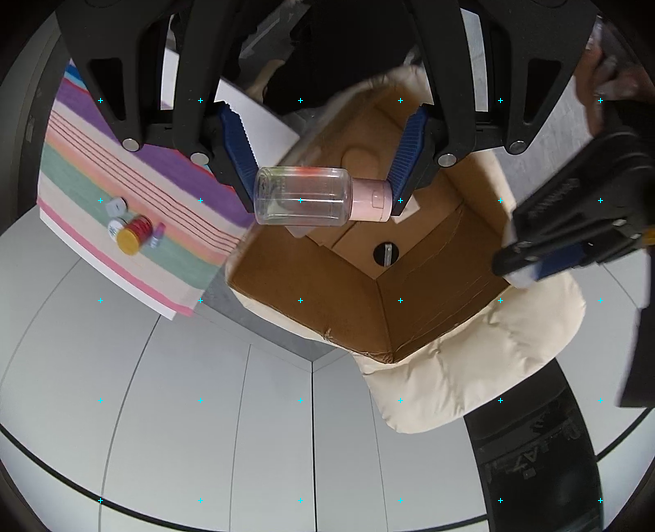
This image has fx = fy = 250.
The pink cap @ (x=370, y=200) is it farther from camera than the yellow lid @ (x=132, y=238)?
No
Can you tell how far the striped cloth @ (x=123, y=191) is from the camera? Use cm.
34.3 centimeters
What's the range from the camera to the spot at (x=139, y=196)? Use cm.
35.5 centimeters
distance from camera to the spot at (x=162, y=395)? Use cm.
69.4 centimeters
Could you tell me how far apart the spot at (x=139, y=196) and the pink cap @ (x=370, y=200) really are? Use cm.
45.2 centimeters
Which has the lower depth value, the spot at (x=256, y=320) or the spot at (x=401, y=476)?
The spot at (x=401, y=476)
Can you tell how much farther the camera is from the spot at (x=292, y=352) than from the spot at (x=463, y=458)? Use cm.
81.9 centimeters
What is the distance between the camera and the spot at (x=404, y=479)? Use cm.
64.2 centimeters
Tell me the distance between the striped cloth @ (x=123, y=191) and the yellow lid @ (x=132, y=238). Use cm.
10.5 centimeters
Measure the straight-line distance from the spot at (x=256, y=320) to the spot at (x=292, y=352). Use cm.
31.3 centimeters
